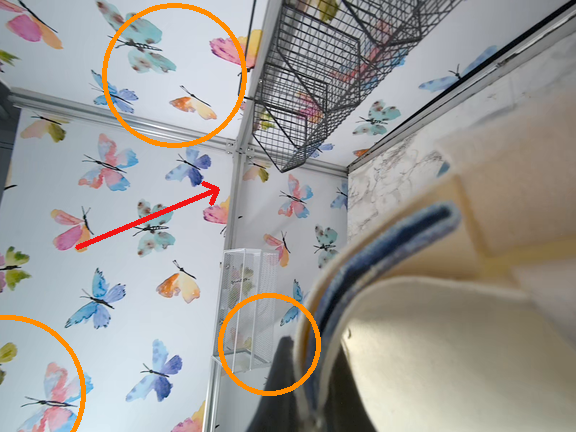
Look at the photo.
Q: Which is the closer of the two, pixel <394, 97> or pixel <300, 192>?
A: pixel <394, 97>
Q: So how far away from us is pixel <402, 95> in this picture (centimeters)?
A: 54 cm
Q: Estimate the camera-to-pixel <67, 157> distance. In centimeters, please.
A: 67 cm
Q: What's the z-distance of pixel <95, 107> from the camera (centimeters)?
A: 66 cm
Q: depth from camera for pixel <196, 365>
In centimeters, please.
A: 69 cm
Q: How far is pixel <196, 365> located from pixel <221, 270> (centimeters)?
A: 25 cm
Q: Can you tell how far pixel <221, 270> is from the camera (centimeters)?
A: 70 cm
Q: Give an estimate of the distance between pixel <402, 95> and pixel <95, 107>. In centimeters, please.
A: 78 cm
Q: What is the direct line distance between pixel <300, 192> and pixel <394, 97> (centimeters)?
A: 41 cm
